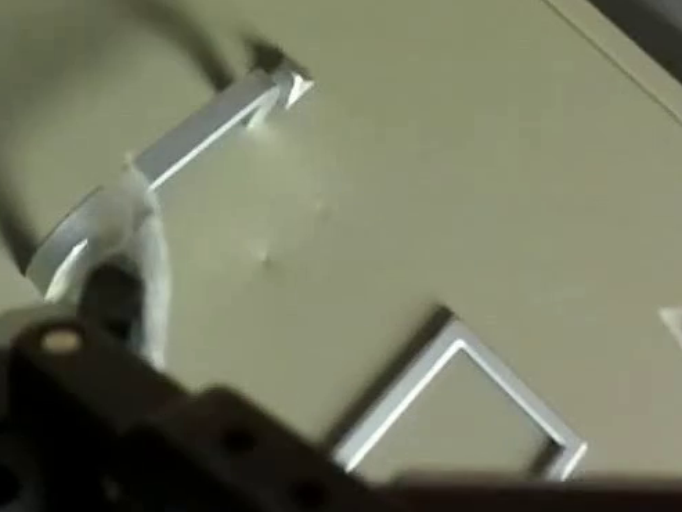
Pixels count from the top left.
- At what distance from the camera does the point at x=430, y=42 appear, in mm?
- 394 mm
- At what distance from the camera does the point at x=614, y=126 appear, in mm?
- 409 mm
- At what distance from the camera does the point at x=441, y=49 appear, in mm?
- 395 mm
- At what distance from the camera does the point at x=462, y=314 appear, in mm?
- 350 mm
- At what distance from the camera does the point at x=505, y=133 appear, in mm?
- 389 mm
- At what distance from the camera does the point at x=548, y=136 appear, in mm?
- 395 mm
